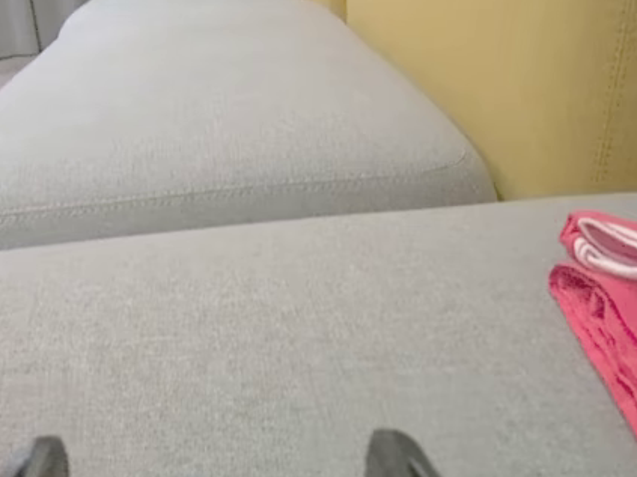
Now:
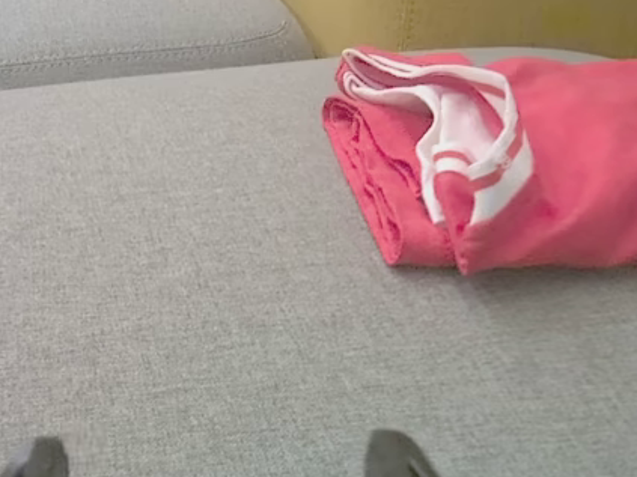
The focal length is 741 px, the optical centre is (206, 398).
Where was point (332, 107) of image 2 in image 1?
[560, 274]
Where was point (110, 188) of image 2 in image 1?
[333, 361]
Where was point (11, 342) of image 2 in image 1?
out of view
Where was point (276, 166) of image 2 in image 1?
[507, 342]
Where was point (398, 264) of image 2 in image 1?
out of view
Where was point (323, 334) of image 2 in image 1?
out of view
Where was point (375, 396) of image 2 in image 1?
out of view
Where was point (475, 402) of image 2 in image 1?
out of view
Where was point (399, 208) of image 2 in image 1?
out of view
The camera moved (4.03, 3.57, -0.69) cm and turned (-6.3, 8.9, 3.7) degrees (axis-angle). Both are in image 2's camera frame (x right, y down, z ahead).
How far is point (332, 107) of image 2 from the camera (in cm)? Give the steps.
Match in image 1: (560, 274)
Lens distortion: small
Without the rotation = (560, 274) rotated by (6.3, -8.9, -3.7) degrees = (424, 180)
Disparity in x = 424 - 332 = 92 px
Pixels from centre = 424 - 206 = 218 px
Depth = (focal length * move right - pixels from centre * move ahead) / disparity = (741 * 4.03 - 218 * (-0.69)) / 92 = (2986.23 - (-150.42)) / 92 = 3136.65 / 92 = 34.1 cm
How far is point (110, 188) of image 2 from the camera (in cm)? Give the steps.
Match in image 1: (333, 361)
Lens distortion: small
Without the rotation = (333, 361) rotated by (6.3, -8.9, -3.7) degrees = (212, 275)
Disparity in x = 212 - 110 = 102 px
Pixels from centre = 212 - 206 = 6 px
Depth = (focal length * move right - pixels from centre * move ahead) / disparity = (741 * 4.03 - 6 * (-0.69)) / 102 = (2986.23 - (-4.14)) / 102 = 2990.37 / 102 = 29.3 cm
